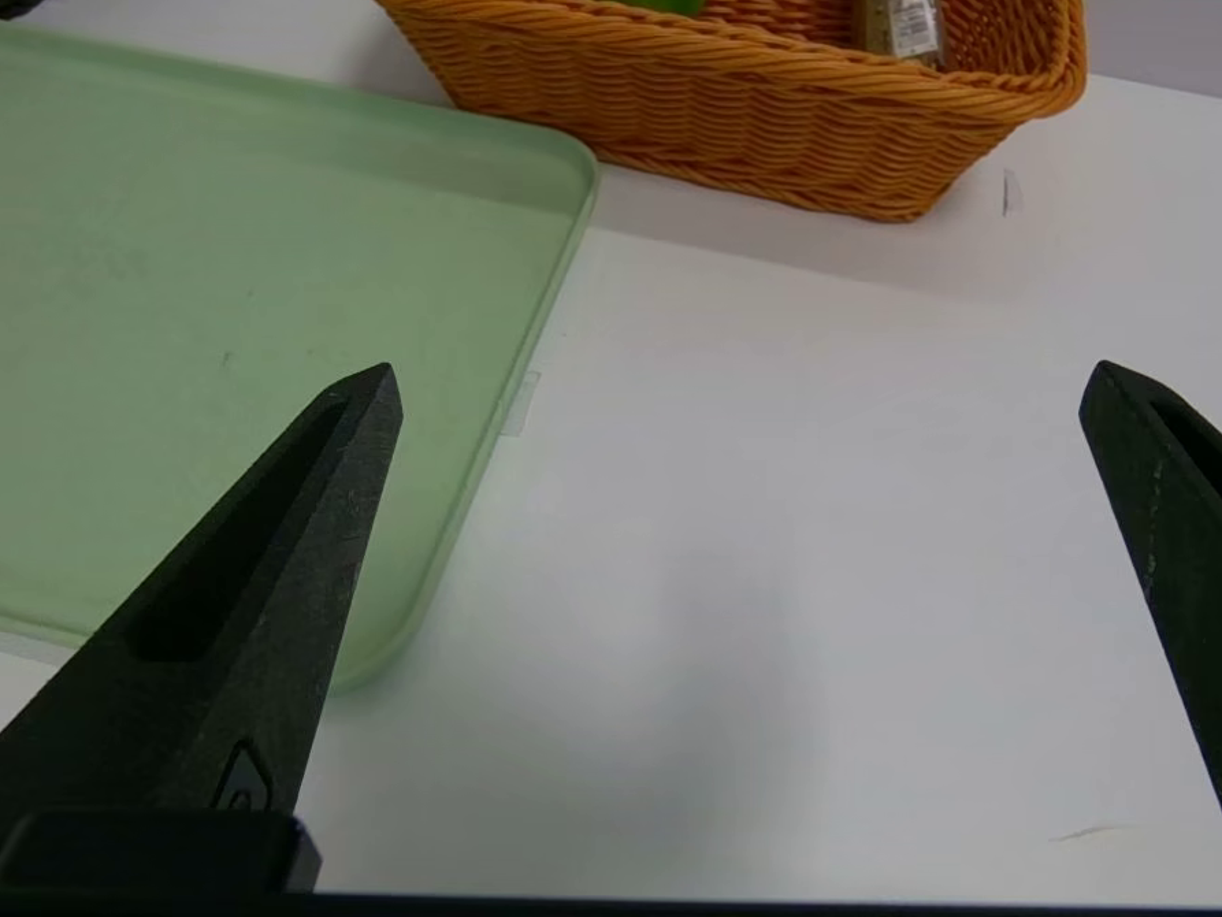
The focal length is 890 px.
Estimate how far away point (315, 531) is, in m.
0.095
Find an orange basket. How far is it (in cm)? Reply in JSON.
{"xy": [736, 82], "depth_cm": 33.8}
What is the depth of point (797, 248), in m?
0.390
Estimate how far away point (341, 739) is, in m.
0.244
